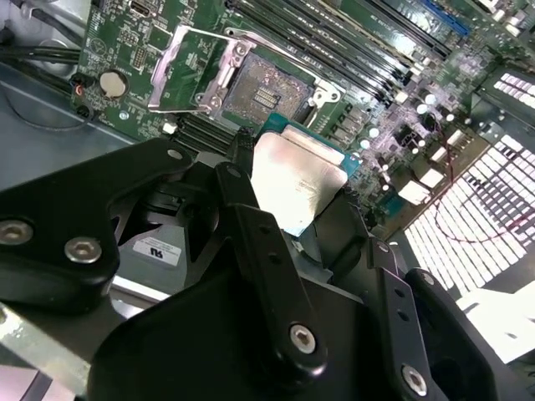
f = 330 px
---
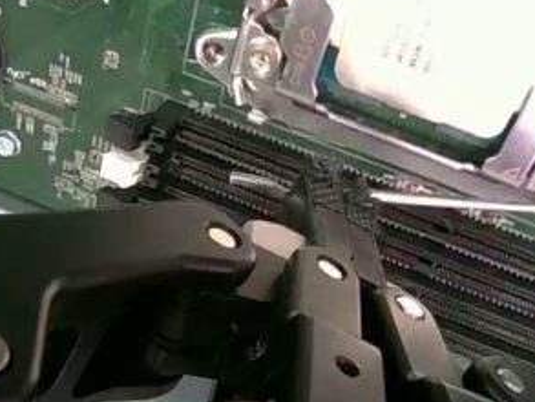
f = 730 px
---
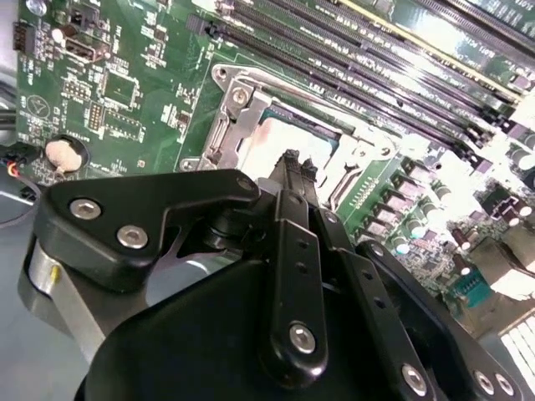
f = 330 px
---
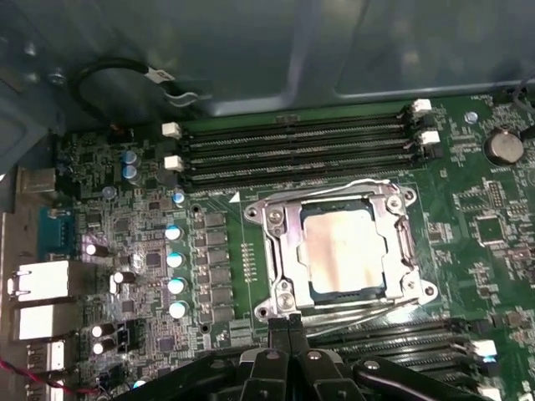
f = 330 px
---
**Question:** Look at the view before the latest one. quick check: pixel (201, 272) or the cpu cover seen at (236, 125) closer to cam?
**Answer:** The cpu cover seen at (236, 125).

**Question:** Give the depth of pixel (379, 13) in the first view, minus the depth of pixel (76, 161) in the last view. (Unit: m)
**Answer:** 0.034 m.

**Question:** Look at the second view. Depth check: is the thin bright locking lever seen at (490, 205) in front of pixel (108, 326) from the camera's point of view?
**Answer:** No.

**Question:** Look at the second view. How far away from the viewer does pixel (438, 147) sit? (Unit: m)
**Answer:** 0.164 m.

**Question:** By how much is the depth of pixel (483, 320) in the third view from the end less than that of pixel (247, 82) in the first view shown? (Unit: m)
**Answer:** 0.076 m.

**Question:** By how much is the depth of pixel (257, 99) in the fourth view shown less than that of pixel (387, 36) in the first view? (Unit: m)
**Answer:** 0.042 m.

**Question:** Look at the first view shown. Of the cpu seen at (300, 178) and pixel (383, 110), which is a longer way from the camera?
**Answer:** Pixel (383, 110).

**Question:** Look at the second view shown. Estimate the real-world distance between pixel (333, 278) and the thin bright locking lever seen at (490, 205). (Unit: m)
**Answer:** 0.068 m.

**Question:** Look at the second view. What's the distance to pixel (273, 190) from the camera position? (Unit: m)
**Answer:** 0.181 m.

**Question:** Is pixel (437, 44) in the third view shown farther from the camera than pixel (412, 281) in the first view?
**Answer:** Yes.

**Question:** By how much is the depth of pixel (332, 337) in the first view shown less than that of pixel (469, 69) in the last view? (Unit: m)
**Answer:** 0.118 m.

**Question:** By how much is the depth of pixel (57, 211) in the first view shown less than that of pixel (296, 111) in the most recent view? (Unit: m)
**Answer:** 0.142 m.

